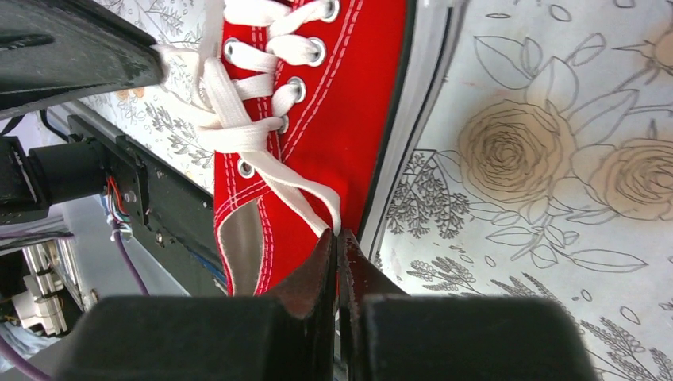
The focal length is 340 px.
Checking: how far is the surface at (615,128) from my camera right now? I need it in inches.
4.2 in
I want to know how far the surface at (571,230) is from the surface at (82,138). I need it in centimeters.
50.5 cm
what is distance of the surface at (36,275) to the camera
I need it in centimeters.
105.5 cm
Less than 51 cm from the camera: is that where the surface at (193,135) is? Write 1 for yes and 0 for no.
1
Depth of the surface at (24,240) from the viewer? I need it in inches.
25.1 in
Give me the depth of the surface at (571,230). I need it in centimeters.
12.2 cm
